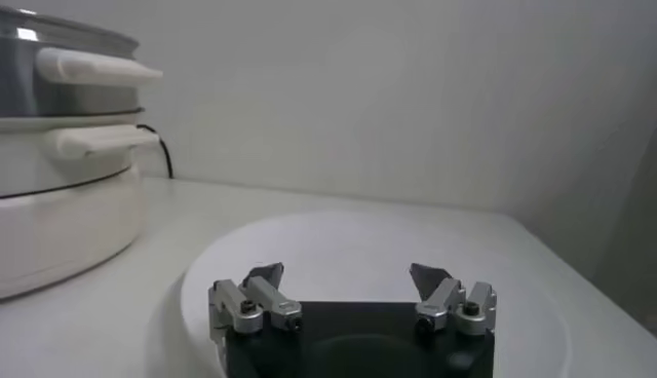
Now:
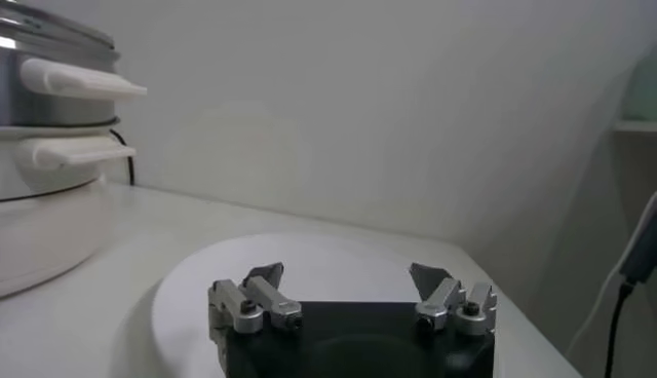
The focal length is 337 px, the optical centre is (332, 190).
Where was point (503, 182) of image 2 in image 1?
[557, 143]
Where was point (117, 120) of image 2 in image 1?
[142, 109]
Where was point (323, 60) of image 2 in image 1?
[346, 29]
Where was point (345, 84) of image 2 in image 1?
[371, 53]
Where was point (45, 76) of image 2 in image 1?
[59, 63]
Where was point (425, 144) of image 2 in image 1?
[464, 108]
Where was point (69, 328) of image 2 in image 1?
[108, 312]
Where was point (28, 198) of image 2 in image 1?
[61, 189]
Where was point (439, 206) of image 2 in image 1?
[484, 176]
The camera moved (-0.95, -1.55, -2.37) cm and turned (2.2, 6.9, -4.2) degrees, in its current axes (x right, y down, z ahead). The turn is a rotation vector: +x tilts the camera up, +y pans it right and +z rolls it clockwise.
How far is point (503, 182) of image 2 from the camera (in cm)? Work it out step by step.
Match in image 1: (557, 143)
Lens distortion: small
Without the rotation = (557, 143) rotated by (-2.2, -6.9, 4.2) degrees = (504, 173)
Shift in y = 173 - 182 = -9 px, too small to triangulate
Depth ≈ 61.0 cm
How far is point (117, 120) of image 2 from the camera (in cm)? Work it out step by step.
Match in image 1: (142, 109)
Lens distortion: small
Without the rotation = (142, 109) rotated by (-2.2, -6.9, 4.2) degrees = (93, 101)
Shift in x = 93 - 117 = -24 px
Pixels from centre = 93 - 332 = -239 px
Depth = (focal length · move right - pixels from centre · move ahead) / shift = (337 · (-0.95) - (-239) · (-2.37)) / (-24) = (-320.15 - 566.43) / (-24) = -886.58 / (-24) = 36.9 cm
